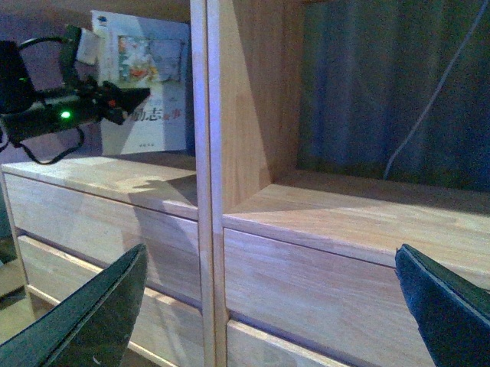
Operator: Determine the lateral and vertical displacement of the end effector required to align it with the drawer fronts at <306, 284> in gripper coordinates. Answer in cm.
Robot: Right by 6.8 centimetres; down by 22.6 centimetres.
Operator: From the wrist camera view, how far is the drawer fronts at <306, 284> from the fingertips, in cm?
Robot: 30.5 centimetres.
